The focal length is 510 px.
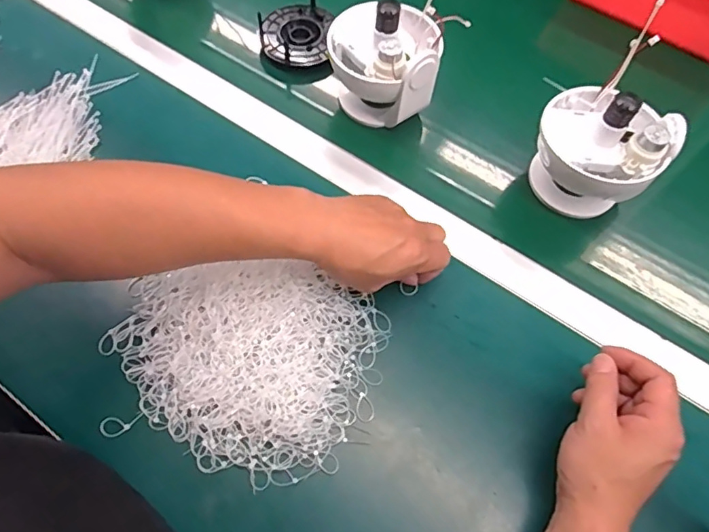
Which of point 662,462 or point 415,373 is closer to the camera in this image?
point 662,462

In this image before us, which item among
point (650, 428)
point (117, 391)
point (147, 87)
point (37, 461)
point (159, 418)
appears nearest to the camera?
point (37, 461)

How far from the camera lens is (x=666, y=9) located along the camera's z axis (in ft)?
1.99

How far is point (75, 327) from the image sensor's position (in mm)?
457

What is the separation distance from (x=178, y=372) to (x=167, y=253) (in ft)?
0.39

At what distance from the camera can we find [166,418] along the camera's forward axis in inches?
16.31

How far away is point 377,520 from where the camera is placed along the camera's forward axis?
387 mm

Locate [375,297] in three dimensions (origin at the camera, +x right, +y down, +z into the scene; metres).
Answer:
(0.019, 0.030, 0.476)

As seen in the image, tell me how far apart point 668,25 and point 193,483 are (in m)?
0.70

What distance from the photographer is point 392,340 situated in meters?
0.46

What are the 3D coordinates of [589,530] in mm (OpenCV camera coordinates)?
(156, 176, 337)

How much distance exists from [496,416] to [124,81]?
533 millimetres

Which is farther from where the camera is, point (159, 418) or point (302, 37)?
point (302, 37)

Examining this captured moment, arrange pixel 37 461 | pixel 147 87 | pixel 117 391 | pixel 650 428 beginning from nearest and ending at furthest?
pixel 37 461, pixel 650 428, pixel 117 391, pixel 147 87

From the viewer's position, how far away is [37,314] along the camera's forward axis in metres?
0.44

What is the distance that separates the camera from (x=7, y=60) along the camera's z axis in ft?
1.90

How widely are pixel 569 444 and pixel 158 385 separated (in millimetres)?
327

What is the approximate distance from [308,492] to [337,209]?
22.7 centimetres

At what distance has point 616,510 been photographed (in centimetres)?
34.2

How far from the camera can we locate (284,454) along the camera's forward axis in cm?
40.4

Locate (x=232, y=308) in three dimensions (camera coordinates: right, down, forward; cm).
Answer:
(-10.4, 3.7, 42.8)

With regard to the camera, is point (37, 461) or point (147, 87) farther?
point (147, 87)

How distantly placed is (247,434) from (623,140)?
0.42 metres
